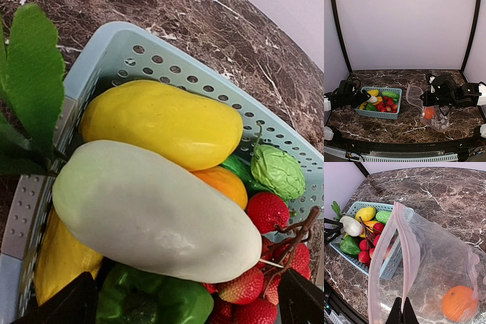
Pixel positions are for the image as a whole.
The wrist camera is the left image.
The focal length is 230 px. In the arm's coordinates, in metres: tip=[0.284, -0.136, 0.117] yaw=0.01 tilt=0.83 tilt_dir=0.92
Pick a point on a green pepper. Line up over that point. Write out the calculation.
Green pepper: pixel (152, 303)
Going straight down, the gripper lands at: (175, 279)
Gap right in the image ≈ -0.002 m
Gap up in the image ≈ -0.022 m
Image right, in the arm's axes = (cos(yaw), sin(yaw)) = (cos(0.01), sin(0.01)) = (1.000, 0.010)
Image up, in the arm's axes = (-sin(yaw), cos(yaw)) = (-0.010, 1.000)
Move = gap right * image right + gap up * image up = -0.002 * (1.000, 0.010) + (-0.022) * (-0.010, 1.000) = (-0.002, -0.022) m
New position = tip + move = (0.284, -0.136) + (-0.002, -0.022) = (0.282, -0.158) m
Distance to move = sqrt((-0.002)^2 + (-0.022)^2) = 0.022 m
Already lined up (within 0.02 m)? 0.022 >= 0.02, so no
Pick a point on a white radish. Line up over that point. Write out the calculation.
White radish: pixel (155, 209)
Going straight down, the gripper lands at: (175, 279)
Gap right in the image ≈ -0.017 m
Gap up in the image ≈ 0.035 m
Image right, in the arm's axes = (cos(yaw), sin(yaw)) = (cos(0.01), sin(0.01)) = (1.000, 0.010)
Image up, in the arm's axes = (-sin(yaw), cos(yaw)) = (-0.010, 1.000)
Move = gap right * image right + gap up * image up = -0.017 * (1.000, 0.010) + 0.035 * (-0.010, 1.000) = (-0.017, 0.035) m
New position = tip + move = (0.284, -0.136) + (-0.017, 0.035) = (0.267, -0.101) m
Distance to move = sqrt((-0.017)^2 + 0.035^2) = 0.039 m
Already lined up (within 0.02 m)? 0.039 >= 0.02, so no
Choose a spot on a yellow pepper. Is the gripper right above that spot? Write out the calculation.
Yellow pepper: pixel (162, 131)
Going straight down, the gripper lands at: (175, 279)
Gap right in the image ≈ 0.005 m (measured parallel to the ground, though from here the point appears left of the landing spot)
Gap up in the image ≈ 0.082 m
Image right, in the arm's axes = (cos(yaw), sin(yaw)) = (cos(0.01), sin(0.01)) = (1.000, 0.010)
Image up, in the arm's axes = (-sin(yaw), cos(yaw)) = (-0.010, 1.000)
Move = gap right * image right + gap up * image up = 0.005 * (1.000, 0.010) + 0.082 * (-0.010, 1.000) = (0.004, 0.082) m
New position = tip + move = (0.284, -0.136) + (0.004, 0.082) = (0.288, -0.054) m
Distance to move = sqrt(0.004^2 + 0.082^2) = 0.082 m
Lined up (within 0.02 m)? 0.082 >= 0.02, so no
